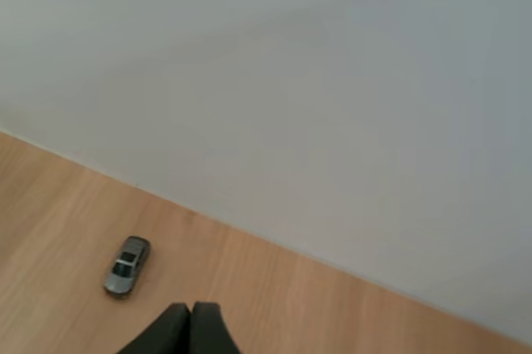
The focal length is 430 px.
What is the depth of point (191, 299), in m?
0.425
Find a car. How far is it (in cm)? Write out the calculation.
Location: (123, 276)
Edges: (113, 296), (142, 238)
Span in pixels = √((142 - 113)² + (296 - 238)²) = 65 px
Real span ≈ 6.3 cm
Depth = focal length · real span / span in pixels = 430 · 6.3 / 65 = 41.7 cm
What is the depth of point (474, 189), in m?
0.352
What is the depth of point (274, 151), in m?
0.392
